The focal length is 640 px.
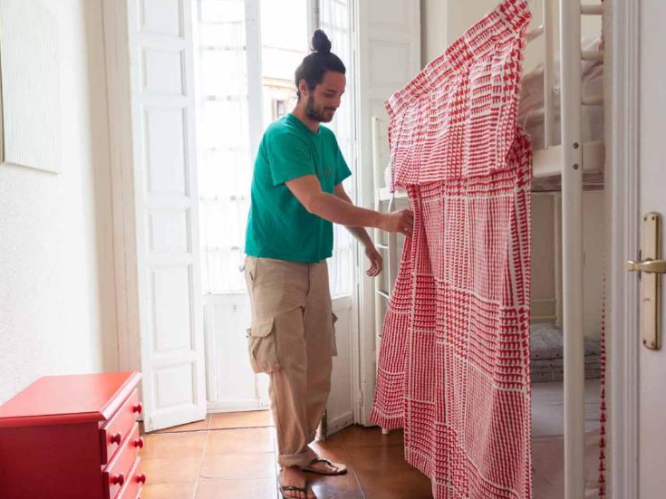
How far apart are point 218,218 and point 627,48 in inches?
107

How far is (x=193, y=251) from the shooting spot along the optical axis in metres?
3.46

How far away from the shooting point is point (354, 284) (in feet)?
10.7

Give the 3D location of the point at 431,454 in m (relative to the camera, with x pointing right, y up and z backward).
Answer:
(0.34, -0.71, -2.24)

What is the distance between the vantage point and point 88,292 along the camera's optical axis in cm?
302

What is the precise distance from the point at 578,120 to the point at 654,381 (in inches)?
21.1

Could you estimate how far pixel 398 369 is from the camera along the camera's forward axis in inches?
98.9

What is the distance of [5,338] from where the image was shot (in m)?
2.02

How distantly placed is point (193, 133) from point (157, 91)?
28 centimetres

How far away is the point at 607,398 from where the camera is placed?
131 cm

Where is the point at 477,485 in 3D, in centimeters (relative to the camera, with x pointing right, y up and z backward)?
(41, -66, -181)

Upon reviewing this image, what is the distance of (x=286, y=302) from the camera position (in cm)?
246

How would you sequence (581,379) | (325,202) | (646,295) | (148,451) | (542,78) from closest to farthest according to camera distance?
(646,295), (581,379), (542,78), (325,202), (148,451)

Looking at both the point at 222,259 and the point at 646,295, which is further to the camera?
the point at 222,259

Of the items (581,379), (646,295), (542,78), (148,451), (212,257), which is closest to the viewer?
(646,295)

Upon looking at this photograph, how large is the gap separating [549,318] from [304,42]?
1.94 metres

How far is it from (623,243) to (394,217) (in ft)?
3.85

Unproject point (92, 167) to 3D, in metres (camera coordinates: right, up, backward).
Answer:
(-1.21, 0.41, -3.22)

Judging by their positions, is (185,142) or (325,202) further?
(185,142)

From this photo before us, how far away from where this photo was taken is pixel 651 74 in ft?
3.74

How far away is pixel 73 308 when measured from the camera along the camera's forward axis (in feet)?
9.07

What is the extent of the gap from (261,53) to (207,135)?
1.76ft

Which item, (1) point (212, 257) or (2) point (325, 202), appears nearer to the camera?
(2) point (325, 202)
